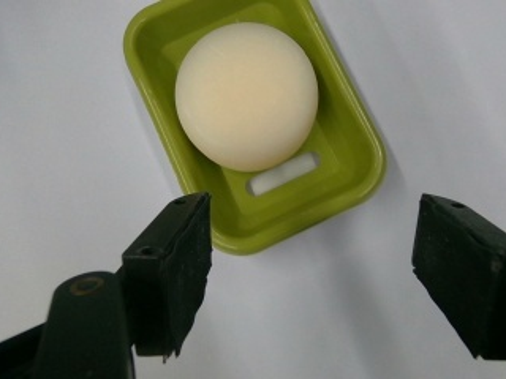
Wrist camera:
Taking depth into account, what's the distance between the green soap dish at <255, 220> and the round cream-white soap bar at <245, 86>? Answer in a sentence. That's roughly 6.6 centimetres.
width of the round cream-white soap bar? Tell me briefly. 6.3 centimetres wide.
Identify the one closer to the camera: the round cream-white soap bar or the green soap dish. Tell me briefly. Closer: the round cream-white soap bar
